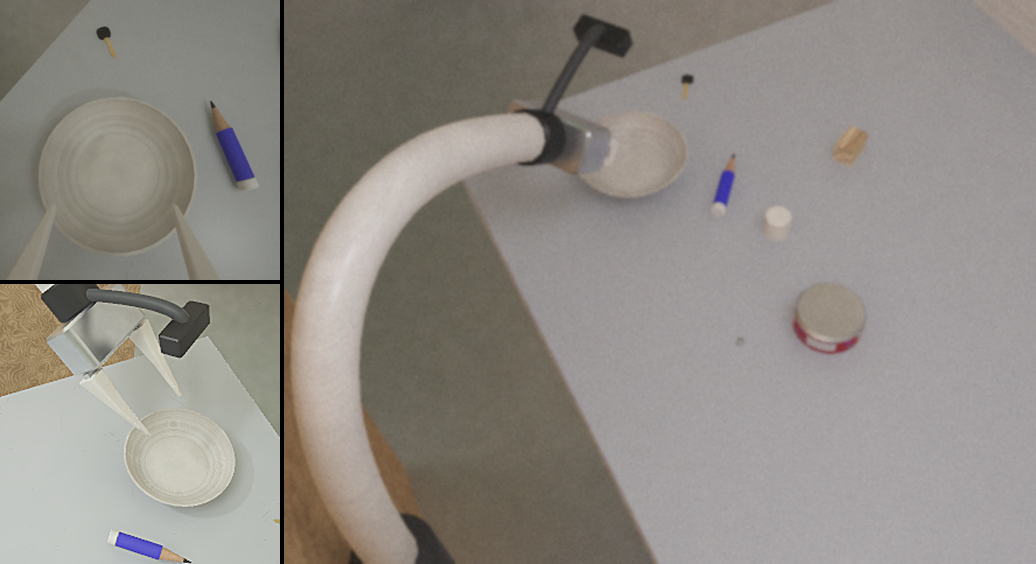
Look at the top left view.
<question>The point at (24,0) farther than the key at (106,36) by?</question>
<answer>105.5 centimetres</answer>
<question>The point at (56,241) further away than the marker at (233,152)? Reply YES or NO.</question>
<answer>NO</answer>
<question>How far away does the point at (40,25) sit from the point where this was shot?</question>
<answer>129.5 centimetres</answer>
